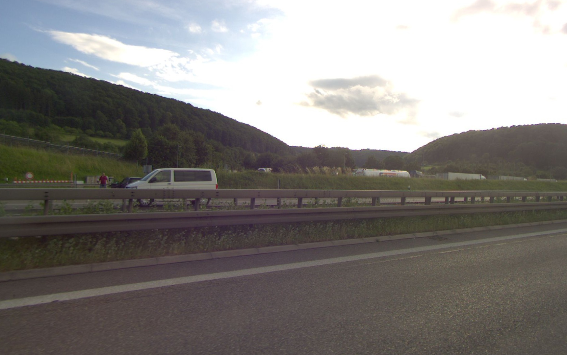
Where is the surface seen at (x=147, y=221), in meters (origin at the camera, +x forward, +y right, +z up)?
(6.08, -2.53, -0.79)

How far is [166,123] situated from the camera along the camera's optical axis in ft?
227

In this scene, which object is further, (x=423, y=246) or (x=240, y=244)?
(x=423, y=246)

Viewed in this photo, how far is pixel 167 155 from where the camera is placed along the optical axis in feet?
216

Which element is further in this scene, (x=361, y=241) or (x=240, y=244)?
(x=361, y=241)

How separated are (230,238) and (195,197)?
1110 mm

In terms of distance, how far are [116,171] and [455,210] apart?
167 ft

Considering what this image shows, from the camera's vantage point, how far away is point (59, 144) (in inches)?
1964

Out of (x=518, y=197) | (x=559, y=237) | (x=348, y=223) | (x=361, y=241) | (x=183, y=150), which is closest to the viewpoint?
(x=361, y=241)

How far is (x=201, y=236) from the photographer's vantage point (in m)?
6.75

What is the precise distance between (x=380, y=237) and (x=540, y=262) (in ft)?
10.6

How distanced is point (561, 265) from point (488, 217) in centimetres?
646

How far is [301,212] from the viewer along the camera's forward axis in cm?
805

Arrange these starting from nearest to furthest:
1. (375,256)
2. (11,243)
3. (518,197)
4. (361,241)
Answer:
(11,243), (375,256), (361,241), (518,197)

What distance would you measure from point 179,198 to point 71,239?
2.28 meters

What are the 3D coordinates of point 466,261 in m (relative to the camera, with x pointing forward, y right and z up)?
(6.37, 3.46, -1.53)

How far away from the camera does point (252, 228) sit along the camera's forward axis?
298 inches

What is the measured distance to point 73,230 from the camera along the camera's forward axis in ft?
18.0

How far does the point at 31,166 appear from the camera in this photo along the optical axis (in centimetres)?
3610

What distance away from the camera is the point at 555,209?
15.7 m

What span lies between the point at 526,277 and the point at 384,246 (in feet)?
9.01

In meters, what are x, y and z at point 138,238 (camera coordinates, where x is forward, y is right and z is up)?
(6.27, -2.77, -1.11)

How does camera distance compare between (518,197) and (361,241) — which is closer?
(361,241)
